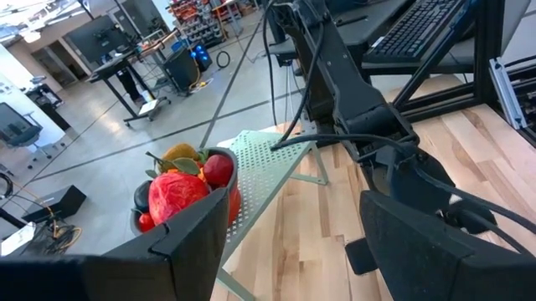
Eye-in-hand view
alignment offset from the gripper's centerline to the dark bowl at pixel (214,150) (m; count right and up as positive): (-0.11, -0.11)
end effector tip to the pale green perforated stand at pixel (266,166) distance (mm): 429
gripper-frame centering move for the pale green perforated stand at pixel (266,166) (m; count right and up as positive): (-0.02, -0.15)
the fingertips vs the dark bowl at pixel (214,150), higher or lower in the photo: lower
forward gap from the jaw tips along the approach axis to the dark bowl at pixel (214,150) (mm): 370
